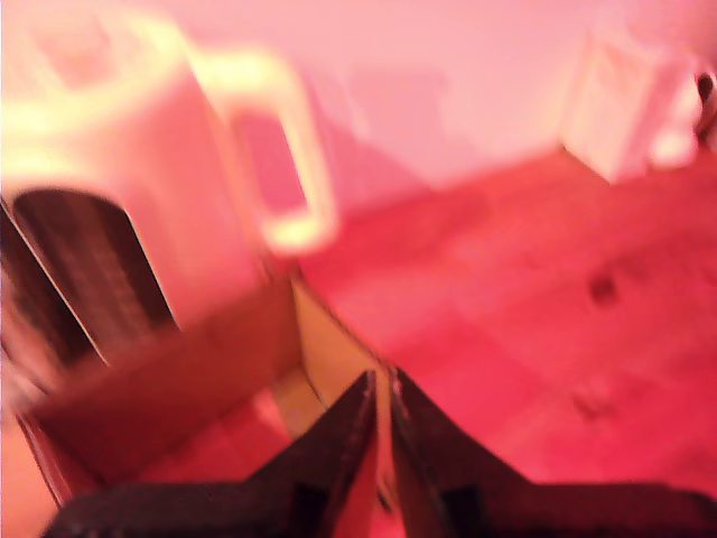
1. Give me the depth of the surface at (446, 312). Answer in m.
0.48
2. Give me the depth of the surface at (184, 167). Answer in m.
0.30
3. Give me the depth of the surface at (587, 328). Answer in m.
0.47
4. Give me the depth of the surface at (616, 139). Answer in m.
0.58
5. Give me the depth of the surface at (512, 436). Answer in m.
0.40
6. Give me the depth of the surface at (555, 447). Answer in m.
0.39
